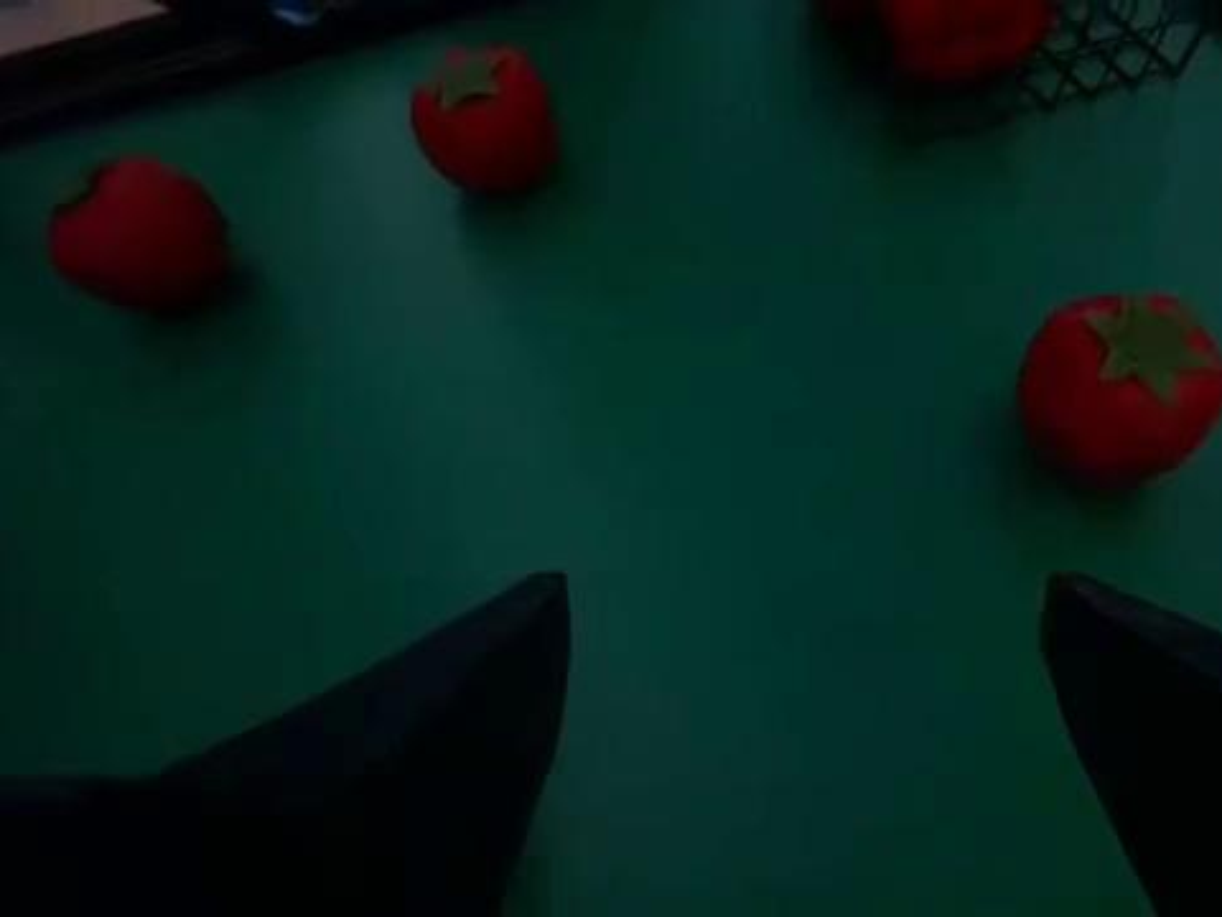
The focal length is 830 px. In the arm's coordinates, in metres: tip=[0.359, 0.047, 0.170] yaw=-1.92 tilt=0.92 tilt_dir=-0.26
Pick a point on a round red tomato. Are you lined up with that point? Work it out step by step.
Round red tomato: pixel (138, 233)
Where the gripper would land if lowered vertically: (832, 820)
Error right in the picture ~ -0.285 m
Error up in the picture ~ 0.228 m
Picture right, in the arm's axes = (cos(yaw), sin(yaw)) = (cos(-1.92), sin(-1.92)) = (-0.342, -0.940)
Picture up, in the arm's axes = (-sin(yaw), cos(yaw)) = (0.940, -0.342)
Move = error right * picture right + error up * picture up = -0.285 * (-0.342, -0.940) + 0.228 * (0.940, -0.342) = (0.312, 0.190) m
Target = tip + move = (0.359, 0.047) + (0.312, 0.190) = (0.671, 0.237) m
Length of the move = sqrt(0.312**2 + 0.190**2) = 0.365 m
Lined up (within 0.02 m)? 0.365 >= 0.02, so no
